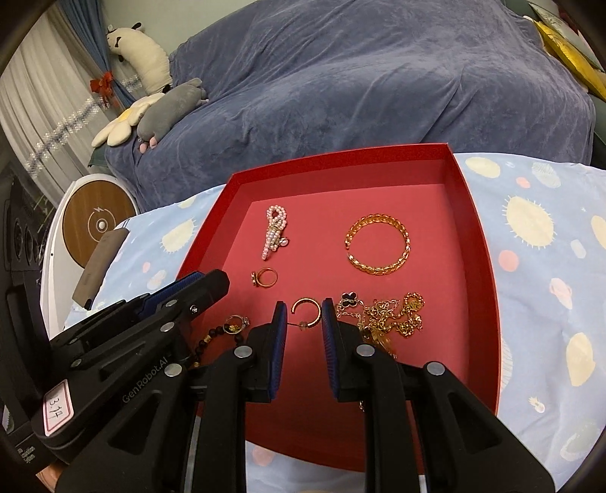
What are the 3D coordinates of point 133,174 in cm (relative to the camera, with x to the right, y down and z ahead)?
(-87.2, -36.9, 92.3)

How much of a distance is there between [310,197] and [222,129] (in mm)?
638

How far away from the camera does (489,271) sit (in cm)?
10.1

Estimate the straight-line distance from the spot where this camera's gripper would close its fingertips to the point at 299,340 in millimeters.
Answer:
54

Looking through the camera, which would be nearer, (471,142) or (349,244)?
(349,244)

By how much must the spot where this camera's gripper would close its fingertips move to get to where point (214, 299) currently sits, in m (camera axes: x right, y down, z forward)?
(-0.055, -0.005, 0.003)

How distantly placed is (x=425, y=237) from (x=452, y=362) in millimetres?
105

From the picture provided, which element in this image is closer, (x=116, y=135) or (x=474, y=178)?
(x=474, y=178)

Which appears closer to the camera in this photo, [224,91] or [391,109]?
[391,109]

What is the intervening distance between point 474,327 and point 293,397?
0.134 meters

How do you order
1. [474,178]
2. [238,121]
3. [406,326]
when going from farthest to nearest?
1. [238,121]
2. [474,178]
3. [406,326]

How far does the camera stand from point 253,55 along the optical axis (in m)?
0.812

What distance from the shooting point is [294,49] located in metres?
0.736

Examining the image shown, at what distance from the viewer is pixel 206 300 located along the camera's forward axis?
121 mm

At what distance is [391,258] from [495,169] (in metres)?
0.189

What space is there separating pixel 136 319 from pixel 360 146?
0.672 metres

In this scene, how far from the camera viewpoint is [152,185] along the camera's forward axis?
929 mm

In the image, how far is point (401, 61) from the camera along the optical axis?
51.8cm

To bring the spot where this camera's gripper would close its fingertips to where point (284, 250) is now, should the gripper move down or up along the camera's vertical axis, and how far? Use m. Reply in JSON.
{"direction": "up", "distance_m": 0.033}

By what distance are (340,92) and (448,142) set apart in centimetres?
34.3

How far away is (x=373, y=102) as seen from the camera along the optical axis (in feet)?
1.768

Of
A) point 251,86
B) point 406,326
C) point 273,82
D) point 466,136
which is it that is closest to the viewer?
point 406,326

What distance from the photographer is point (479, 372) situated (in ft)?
0.304

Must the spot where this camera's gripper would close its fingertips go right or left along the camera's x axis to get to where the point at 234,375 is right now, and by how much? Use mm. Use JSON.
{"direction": "left", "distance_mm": 23}

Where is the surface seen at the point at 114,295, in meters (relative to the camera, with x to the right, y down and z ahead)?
(-0.324, 0.084, 0.296)

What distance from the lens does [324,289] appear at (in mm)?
190

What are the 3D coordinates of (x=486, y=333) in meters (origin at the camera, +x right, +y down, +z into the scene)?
(0.103, 0.049, 0.095)
